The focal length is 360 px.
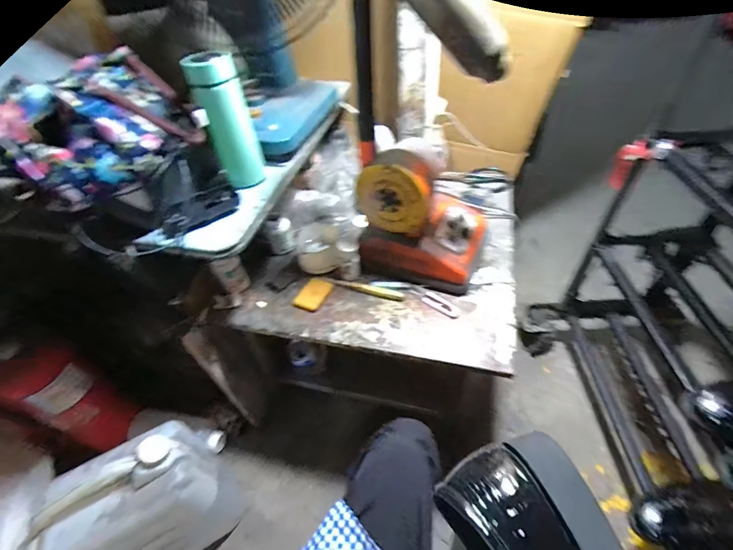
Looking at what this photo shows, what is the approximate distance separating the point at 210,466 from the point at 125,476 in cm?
13.3

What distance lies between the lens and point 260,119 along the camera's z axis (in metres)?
0.671

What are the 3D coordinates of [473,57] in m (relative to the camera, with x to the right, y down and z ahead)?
(0.143, -0.290, 0.484)

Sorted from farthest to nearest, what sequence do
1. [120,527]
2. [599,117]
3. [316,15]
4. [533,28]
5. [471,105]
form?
[599,117], [471,105], [533,28], [316,15], [120,527]

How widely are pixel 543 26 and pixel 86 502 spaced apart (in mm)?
1187

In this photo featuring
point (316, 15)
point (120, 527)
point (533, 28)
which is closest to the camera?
point (120, 527)

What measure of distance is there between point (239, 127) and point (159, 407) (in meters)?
0.728

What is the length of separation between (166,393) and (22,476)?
11.26 inches

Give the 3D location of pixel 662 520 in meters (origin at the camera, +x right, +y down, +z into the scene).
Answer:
(0.494, 0.411, 0.602)

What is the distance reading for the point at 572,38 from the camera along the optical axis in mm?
743

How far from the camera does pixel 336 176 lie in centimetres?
81.7

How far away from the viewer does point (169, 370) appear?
87.6 centimetres

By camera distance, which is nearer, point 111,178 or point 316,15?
point 111,178

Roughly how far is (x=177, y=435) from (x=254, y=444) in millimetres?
343

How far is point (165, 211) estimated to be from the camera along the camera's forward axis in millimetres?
553

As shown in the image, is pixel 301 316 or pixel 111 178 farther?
pixel 301 316

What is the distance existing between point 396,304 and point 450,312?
0.097m

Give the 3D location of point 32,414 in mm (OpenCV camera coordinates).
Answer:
(-663, 277, 718)

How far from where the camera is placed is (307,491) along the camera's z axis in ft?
2.696

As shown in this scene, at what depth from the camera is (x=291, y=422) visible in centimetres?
97.5

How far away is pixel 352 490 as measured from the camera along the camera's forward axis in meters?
0.406

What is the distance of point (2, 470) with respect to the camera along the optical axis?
762 millimetres

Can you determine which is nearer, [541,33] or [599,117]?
[541,33]
